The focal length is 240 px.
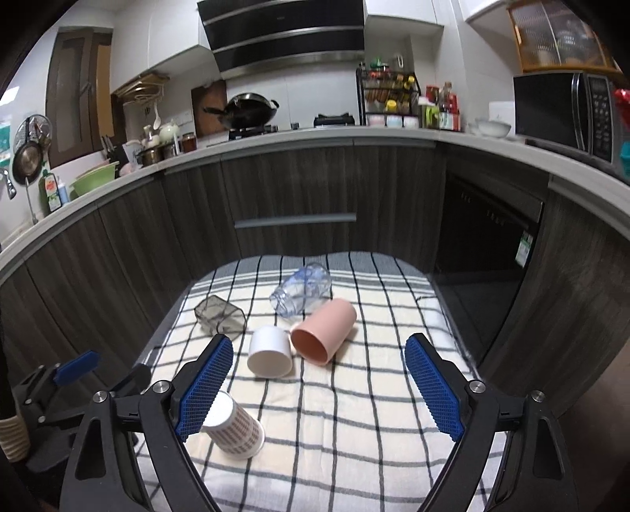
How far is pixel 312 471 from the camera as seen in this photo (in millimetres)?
227

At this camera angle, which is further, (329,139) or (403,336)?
(329,139)

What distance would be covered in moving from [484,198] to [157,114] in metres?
2.005

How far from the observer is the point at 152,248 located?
101.1 centimetres

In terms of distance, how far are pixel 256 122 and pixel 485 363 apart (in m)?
1.505

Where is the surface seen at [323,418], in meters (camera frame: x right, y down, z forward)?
(0.009, 0.206, 0.295)

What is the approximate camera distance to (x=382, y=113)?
42.47 inches

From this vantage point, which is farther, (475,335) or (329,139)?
(329,139)

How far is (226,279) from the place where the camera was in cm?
62.3

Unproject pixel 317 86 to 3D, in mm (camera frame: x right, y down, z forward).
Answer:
(2, -1169, 1212)

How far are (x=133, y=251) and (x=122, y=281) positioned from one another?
151 millimetres

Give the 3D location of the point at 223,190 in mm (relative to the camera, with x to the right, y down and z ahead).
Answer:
(-451, -386, 1062)

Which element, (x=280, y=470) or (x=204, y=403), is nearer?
(x=204, y=403)

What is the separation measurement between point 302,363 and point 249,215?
0.907 metres

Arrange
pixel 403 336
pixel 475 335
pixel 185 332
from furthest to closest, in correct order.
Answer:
pixel 475 335 → pixel 185 332 → pixel 403 336

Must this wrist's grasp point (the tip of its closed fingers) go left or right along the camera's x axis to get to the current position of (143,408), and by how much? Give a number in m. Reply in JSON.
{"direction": "left", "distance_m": 0.059}

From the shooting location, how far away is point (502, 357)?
53.7 cm

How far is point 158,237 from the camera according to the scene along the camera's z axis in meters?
1.055

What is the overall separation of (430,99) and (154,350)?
159.4 cm

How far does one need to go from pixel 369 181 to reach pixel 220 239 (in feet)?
2.633

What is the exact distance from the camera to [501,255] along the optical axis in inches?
21.90

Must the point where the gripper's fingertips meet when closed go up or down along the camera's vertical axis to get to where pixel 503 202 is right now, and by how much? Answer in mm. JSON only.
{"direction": "up", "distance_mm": 230}

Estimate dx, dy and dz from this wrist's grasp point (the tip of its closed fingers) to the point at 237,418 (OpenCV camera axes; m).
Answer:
(-0.090, 0.129, 0.098)

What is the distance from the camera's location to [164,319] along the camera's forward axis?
110.0 cm

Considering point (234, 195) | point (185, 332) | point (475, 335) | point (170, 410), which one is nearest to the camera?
point (170, 410)

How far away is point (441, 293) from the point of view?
107.1 centimetres

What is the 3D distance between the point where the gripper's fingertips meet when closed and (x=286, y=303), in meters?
0.377
